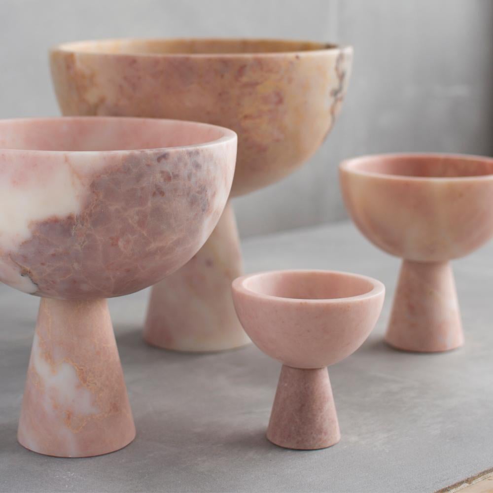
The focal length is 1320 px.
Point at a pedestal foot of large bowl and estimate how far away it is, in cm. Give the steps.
Location: (75, 384)
Edge pixels: (72, 301), (77, 456)
Apparent size = sqrt((77 - 72)**2 + (456 - 301)**2) = 155 px
Physical size ~ 10.5 cm
Distance = focal length * physical size / apparent size = 1320 * 10.5 / 155 = 89.4 cm
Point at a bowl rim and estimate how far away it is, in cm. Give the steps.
Location: (246, 54)
Edge pixels: (51, 49), (352, 49)
Apparent size = 352 - 51 = 301 px
Physical size ~ 25.1 cm
Distance = focal length * physical size / apparent size = 1320 * 25.1 / 301 = 110.1 cm
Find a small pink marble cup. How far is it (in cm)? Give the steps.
Location: (306, 342)
Edge pixels: (301, 449), (310, 270)
Apparent size = sqrt((310 - 301)**2 + (449 - 270)**2) = 179 px
Physical size ~ 12.2 cm
Distance = focal length * physical size / apparent size = 1320 * 12.2 / 179 = 90.0 cm
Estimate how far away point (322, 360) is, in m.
0.885
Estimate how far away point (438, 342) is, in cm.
108.6
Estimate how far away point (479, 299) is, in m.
1.230
